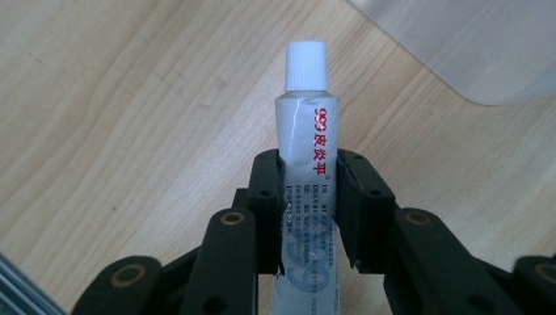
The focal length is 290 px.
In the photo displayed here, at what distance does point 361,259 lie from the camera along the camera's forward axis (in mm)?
81

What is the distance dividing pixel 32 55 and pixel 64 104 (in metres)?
0.035

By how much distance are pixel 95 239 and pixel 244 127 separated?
113 millimetres

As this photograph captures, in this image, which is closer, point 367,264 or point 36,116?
point 367,264

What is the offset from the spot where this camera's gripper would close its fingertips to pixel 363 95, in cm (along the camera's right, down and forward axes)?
(3.8, -4.2, 4.3)

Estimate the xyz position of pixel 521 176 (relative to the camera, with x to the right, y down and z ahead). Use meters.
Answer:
(0.130, 0.010, 0.151)

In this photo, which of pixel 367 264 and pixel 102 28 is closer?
pixel 367 264

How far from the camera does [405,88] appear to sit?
6.09 inches

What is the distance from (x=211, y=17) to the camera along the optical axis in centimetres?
16.2

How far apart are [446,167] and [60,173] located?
224mm

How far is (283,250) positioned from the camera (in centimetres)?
9.5

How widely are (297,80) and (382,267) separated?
6.3cm

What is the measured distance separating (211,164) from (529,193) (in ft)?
0.569

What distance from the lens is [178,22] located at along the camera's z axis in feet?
0.535

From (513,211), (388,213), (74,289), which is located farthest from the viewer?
(74,289)

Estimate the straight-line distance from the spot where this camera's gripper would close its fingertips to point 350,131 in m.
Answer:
0.058

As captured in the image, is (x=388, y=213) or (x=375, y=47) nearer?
(x=388, y=213)

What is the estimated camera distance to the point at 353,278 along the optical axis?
160mm

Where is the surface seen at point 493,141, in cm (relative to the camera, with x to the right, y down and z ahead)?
(11.6, -0.9, 15.2)

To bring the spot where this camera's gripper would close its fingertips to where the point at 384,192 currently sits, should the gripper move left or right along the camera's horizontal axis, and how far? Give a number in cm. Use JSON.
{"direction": "right", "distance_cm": 2.0}

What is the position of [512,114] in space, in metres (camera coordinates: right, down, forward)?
(0.125, -0.023, 0.151)

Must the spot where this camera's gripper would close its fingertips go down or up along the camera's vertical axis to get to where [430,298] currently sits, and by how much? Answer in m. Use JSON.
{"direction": "down", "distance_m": 0.019}

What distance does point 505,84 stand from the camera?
0.150m

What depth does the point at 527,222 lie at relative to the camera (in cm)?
15.1

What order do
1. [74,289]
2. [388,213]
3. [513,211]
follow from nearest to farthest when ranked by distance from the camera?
[388,213] < [513,211] < [74,289]

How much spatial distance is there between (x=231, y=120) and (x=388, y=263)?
11.5 centimetres

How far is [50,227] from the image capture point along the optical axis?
17.2 centimetres
